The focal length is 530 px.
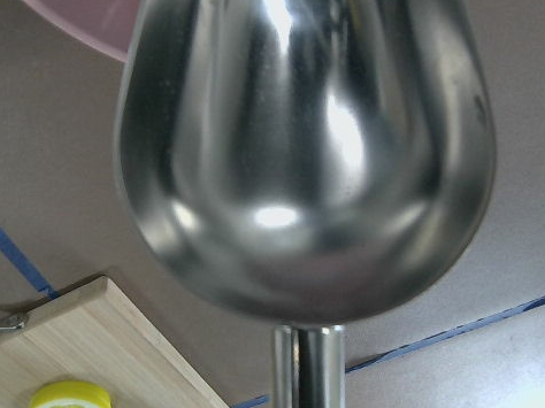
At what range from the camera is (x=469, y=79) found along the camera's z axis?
12.5 centimetres

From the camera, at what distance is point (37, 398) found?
1.229 ft

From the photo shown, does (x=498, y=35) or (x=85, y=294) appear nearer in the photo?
(x=498, y=35)

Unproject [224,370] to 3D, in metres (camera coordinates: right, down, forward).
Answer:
(-0.039, 0.136, 0.432)

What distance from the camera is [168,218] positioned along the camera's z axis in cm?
11.1

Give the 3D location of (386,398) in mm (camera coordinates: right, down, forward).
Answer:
(106, 181, 496)

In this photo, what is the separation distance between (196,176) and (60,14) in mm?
95

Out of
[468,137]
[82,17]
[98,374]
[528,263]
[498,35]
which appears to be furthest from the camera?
[528,263]

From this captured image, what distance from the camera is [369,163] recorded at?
0.10 metres

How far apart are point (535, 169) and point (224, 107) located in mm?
325

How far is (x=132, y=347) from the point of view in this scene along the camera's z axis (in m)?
0.37

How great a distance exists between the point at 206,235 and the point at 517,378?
19.86 inches

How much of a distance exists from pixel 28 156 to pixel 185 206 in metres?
0.22

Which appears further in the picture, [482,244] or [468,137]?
[482,244]

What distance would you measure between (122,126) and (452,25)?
0.258 feet

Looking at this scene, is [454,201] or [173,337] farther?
[173,337]

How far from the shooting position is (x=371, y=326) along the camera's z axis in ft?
1.42

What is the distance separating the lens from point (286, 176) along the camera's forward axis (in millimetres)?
101

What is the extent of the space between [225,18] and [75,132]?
0.708ft

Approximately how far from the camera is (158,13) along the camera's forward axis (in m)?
0.11

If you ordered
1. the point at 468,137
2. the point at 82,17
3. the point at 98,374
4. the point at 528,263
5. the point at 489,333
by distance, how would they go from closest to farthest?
the point at 468,137 → the point at 82,17 → the point at 98,374 → the point at 528,263 → the point at 489,333

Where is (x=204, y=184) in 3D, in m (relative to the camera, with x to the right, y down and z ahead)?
(-0.014, -0.004, 0.105)

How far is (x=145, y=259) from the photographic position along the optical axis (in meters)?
0.35
